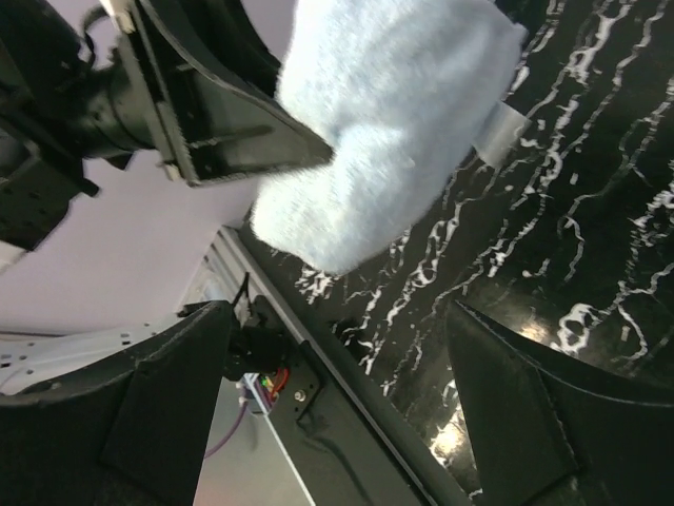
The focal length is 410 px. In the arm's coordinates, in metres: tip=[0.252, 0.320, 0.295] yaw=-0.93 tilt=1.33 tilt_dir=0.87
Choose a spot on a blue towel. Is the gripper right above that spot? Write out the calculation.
Blue towel: at (401, 81)
Going straight down, the gripper lands at: (568, 368)
Offset right in the picture ≈ 0.027 m (as if seen from straight overhead; perspective puts the point's pixel left of the landing spot)
Offset up in the picture ≈ 0.098 m
Picture right, in the arm's axes = (cos(yaw), sin(yaw)) = (cos(-0.93), sin(-0.93)) = (0.598, -0.802)
Picture up, in the arm's axes = (-sin(yaw), cos(yaw)) = (0.802, 0.598)
Move = offset right × picture right + offset up × picture up = 0.027 × (0.598, -0.802) + 0.098 × (0.802, 0.598) = (0.095, 0.037) m
Goal = tip + move = (0.252, 0.320) + (0.095, 0.037) = (0.347, 0.357) m
Length of the move = √(0.095² + 0.037²) = 0.102 m
Lined up (within 0.02 m)? 0.102 ≥ 0.02, so no
